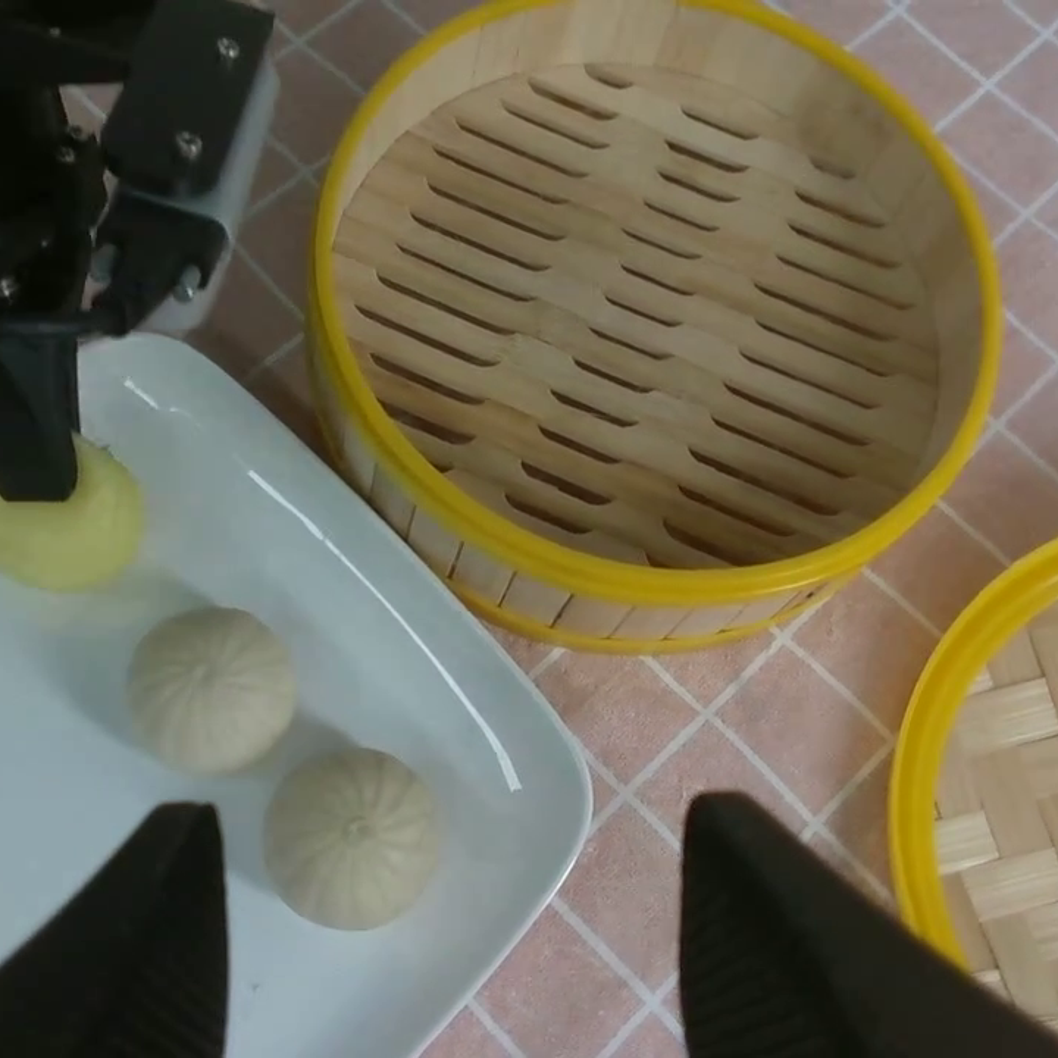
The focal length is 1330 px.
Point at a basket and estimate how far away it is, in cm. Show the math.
Pixel: (657, 306)
Edges: (310, 326), (998, 326)
Span in the image = 998 - 310 = 688 px
Real span ≈ 22.1 cm
Distance from the camera = focal length · real span / span in the image = 1330 · 22.1 / 688 = 42.7 cm
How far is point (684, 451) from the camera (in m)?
0.450
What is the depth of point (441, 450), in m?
0.444
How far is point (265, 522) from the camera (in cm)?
45.2
